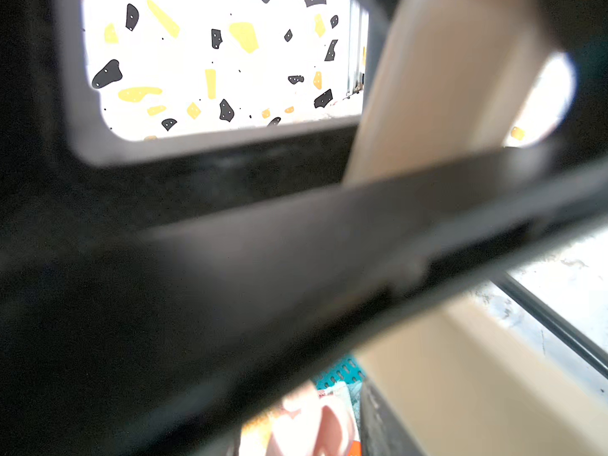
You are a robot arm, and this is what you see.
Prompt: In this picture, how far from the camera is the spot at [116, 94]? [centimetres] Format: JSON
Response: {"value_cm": 44.7}

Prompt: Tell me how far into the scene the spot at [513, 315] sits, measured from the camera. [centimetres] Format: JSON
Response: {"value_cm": 34.1}

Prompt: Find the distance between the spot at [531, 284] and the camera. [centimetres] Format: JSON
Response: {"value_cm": 36.2}

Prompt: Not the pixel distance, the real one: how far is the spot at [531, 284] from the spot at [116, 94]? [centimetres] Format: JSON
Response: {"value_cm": 65.0}

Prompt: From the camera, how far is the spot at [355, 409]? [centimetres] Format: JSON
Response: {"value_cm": 25.9}

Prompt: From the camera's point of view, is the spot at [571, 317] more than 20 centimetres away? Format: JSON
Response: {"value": true}

